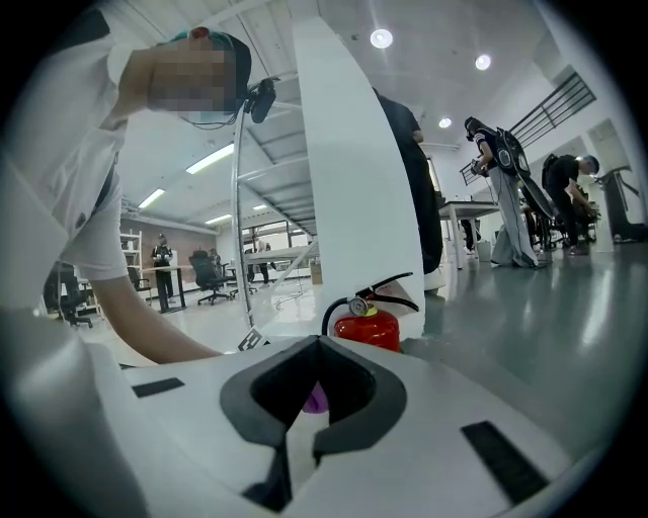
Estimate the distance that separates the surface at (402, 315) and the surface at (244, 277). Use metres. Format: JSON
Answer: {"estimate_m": 0.670}
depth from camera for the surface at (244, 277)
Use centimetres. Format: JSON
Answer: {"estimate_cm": 68.9}
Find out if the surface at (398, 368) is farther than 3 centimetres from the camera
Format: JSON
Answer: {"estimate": true}
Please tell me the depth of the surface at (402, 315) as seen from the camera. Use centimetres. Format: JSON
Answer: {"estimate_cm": 32.6}
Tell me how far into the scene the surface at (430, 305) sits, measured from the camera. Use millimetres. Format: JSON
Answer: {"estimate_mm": 537}
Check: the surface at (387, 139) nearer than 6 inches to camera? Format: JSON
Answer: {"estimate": false}
